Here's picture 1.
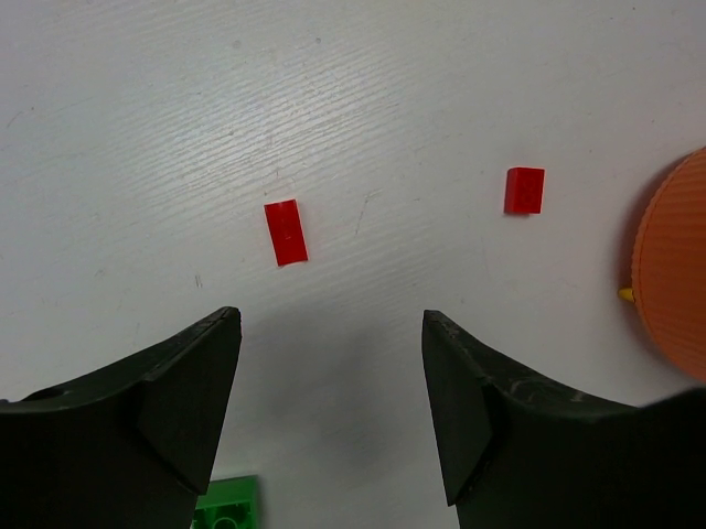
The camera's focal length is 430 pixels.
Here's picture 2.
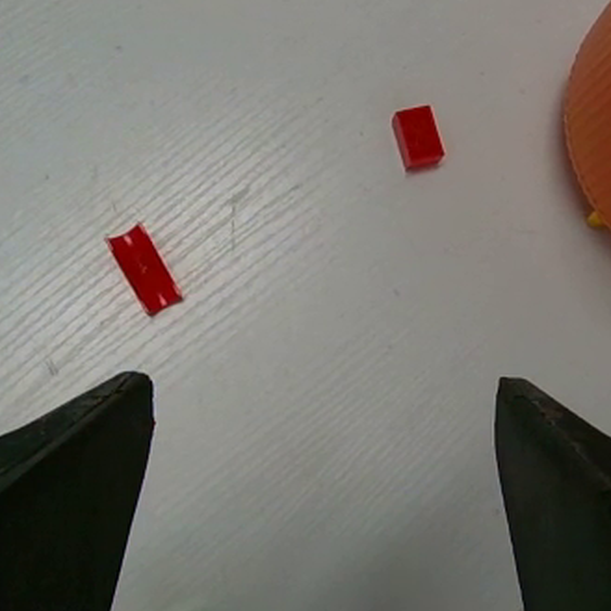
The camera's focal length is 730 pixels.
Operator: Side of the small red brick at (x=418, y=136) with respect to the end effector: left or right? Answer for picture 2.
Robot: Right
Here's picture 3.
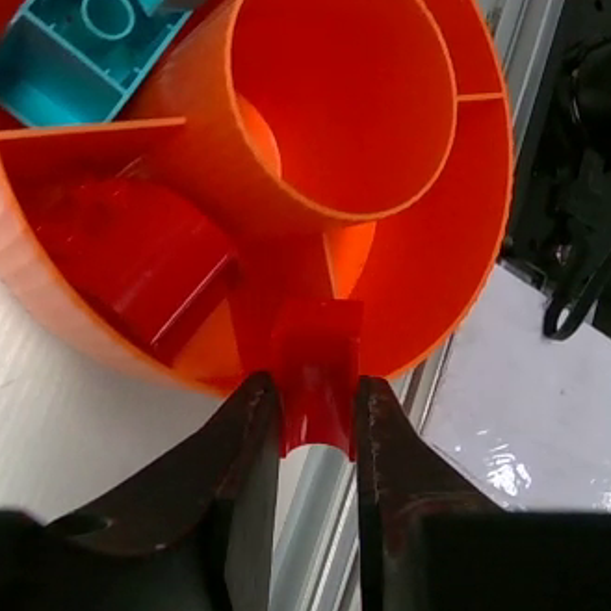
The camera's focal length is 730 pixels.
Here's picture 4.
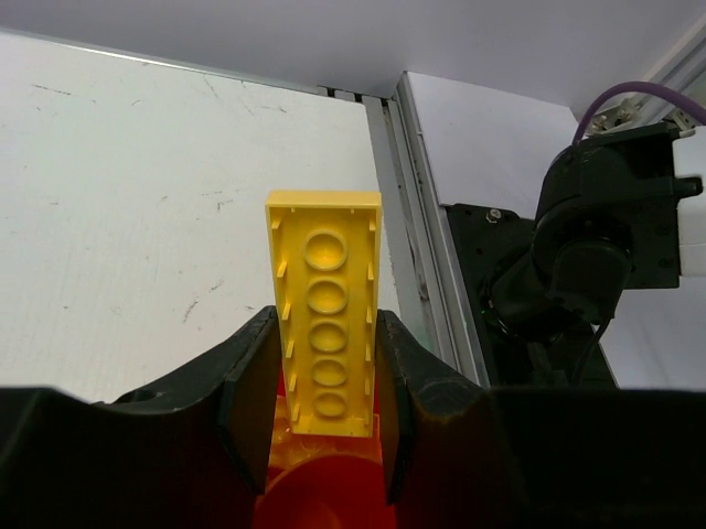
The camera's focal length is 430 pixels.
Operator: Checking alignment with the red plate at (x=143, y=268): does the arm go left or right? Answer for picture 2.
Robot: Left
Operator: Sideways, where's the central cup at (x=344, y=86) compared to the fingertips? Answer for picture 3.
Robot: 0.4 cm right
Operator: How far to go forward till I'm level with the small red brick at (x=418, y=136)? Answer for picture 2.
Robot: Approximately 17.6 cm
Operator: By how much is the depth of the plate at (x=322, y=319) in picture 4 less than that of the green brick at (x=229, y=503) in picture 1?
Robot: 7.8 cm
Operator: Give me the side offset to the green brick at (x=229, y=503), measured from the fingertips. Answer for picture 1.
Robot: 5.3 cm left
